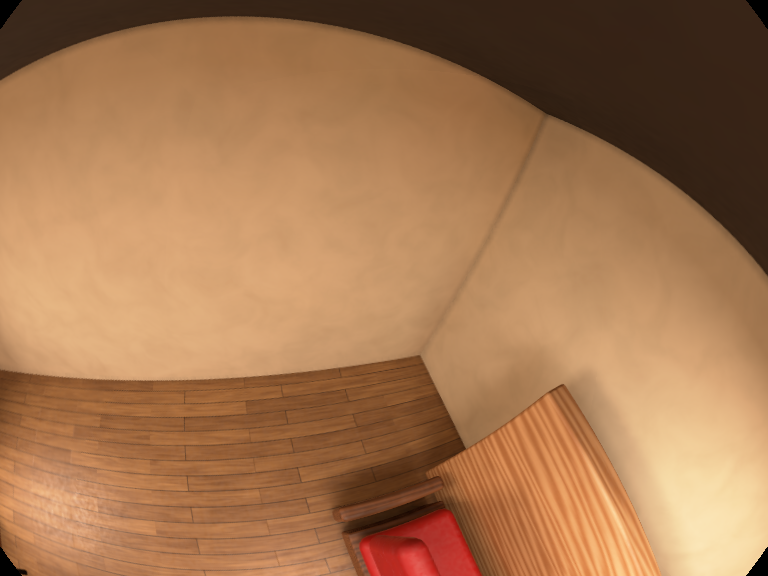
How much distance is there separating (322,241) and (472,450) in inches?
67.50

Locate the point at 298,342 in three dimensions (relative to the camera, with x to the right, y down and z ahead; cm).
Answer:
(-74.4, 47.4, 231.9)

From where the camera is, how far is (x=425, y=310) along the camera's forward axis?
262.0 cm

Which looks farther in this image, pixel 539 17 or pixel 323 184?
pixel 323 184

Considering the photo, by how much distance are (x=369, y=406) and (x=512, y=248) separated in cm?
195.7

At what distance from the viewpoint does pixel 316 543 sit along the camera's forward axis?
4.869 ft

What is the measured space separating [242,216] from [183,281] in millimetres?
639

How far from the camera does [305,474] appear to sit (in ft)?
6.301

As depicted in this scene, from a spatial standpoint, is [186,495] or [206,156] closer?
[206,156]

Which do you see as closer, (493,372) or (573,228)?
(573,228)

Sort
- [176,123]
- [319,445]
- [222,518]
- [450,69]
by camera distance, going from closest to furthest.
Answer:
[176,123] < [450,69] < [222,518] < [319,445]

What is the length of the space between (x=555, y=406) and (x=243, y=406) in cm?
246.2

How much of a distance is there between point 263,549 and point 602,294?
2.961m

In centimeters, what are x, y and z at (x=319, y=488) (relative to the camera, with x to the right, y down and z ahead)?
(-53.6, 166.6, 186.0)

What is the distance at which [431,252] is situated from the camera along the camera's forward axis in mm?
2098

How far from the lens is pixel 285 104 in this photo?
106.0 centimetres

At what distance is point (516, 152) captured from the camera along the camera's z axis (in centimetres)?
166.7

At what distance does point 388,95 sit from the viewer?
1186mm

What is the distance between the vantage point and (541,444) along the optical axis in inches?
44.27

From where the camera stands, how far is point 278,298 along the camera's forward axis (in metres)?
1.896

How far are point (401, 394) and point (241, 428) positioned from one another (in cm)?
163.6

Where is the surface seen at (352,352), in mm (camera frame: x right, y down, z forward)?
(-313, 641, 2710)

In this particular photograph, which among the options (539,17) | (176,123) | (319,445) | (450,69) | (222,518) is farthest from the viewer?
(319,445)
